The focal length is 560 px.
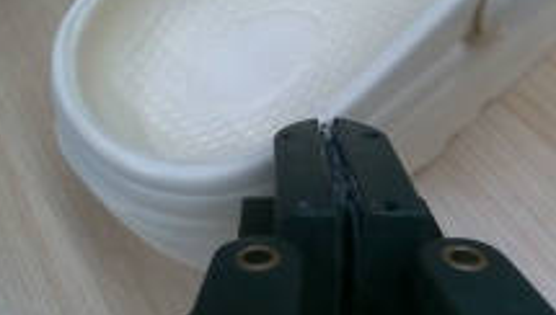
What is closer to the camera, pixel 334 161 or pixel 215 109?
pixel 334 161

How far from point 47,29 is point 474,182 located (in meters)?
0.15

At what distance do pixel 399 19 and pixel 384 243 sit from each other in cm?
12.7

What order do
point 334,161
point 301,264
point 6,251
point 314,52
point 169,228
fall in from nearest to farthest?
1. point 301,264
2. point 334,161
3. point 169,228
4. point 6,251
5. point 314,52

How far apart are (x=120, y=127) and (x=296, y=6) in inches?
2.84

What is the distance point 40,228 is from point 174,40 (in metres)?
0.07

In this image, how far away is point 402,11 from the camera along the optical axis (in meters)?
0.19

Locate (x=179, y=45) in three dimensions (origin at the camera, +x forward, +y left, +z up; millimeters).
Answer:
(182, 32, 37)

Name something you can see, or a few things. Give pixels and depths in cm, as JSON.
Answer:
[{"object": "clog", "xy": [249, 45], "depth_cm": 18.2}]

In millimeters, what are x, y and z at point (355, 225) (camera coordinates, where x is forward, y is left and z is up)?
(78, -11, -9)

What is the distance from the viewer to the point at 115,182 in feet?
0.44

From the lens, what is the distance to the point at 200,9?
0.19m

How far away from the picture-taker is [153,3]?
0.18 metres

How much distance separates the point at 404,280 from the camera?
0.08 metres

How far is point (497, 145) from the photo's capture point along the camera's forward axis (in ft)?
0.54

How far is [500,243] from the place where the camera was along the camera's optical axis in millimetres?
150

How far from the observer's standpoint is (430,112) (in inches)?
5.92

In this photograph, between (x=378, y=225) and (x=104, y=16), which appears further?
(x=104, y=16)
